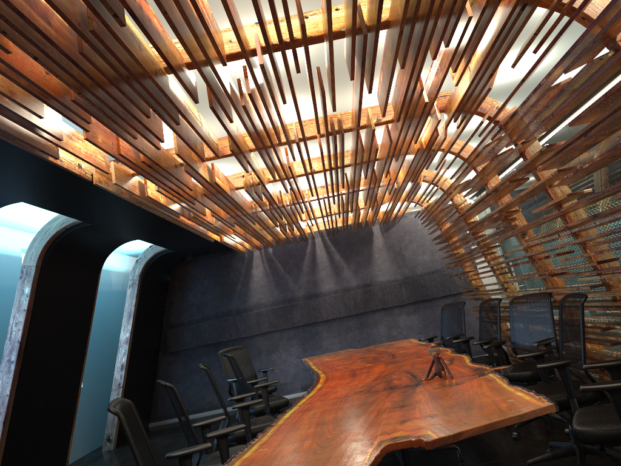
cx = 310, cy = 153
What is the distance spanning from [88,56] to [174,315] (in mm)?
9223

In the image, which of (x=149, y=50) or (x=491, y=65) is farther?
(x=491, y=65)

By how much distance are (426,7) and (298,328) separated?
29.3ft

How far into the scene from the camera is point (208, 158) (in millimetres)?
5145

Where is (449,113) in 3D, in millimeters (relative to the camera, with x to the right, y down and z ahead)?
(1288, -365, 4923)

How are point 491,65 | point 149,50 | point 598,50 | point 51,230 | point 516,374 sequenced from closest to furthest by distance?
point 149,50
point 598,50
point 491,65
point 516,374
point 51,230

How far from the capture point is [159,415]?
34.1 feet

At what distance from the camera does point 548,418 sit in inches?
152

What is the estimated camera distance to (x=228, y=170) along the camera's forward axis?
7.34 metres

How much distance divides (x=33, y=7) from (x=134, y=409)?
8.20ft

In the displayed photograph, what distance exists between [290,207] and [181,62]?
449cm

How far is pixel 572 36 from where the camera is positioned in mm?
5270

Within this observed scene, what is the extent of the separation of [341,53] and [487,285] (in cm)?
465

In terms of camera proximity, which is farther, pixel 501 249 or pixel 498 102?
pixel 501 249

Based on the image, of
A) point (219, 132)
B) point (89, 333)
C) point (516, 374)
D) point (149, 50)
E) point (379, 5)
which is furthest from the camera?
point (89, 333)

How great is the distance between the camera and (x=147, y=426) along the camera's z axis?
1027 centimetres

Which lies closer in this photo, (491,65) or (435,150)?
(491,65)

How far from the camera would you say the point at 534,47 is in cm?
533

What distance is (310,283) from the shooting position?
10.9 m

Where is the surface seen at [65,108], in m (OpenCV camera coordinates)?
(-1.45, -0.27, 3.15)

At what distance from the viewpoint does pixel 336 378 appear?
5349 millimetres

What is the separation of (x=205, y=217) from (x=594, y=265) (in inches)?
179

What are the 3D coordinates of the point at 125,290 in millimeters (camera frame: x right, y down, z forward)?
(-4104, 3050, 11782)
